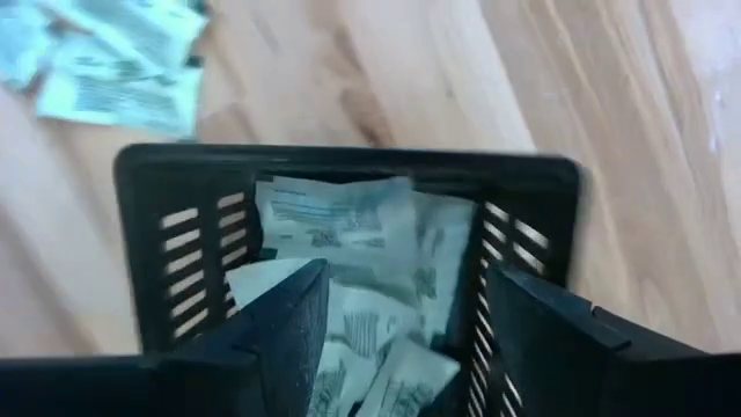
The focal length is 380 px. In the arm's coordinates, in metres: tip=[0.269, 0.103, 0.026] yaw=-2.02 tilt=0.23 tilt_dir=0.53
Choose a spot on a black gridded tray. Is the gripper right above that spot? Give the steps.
Black gridded tray: at (183, 183)
Where the gripper would land: (421, 247)
Offset right in the picture ≈ -0.064 m
Offset up in the picture ≈ 0.026 m
Picture right, in the arm's axes = (cos(yaw), sin(yaw)) = (cos(-2.02), sin(-2.02)) = (-0.434, -0.901)
Picture up, in the arm's axes = (-sin(yaw), cos(yaw)) = (0.901, -0.434)
Move = offset right × picture right + offset up × picture up = -0.064 × (-0.434, -0.901) + 0.026 × (0.901, -0.434) = (0.051, 0.046) m
Goal = tip + move = (0.269, 0.103) + (0.051, 0.046) = (0.320, 0.149) m
Distance to move = √(0.051² + 0.046²) = 0.069 m
Lined up (within 0.02 m)? 0.069 ≥ 0.02, so no
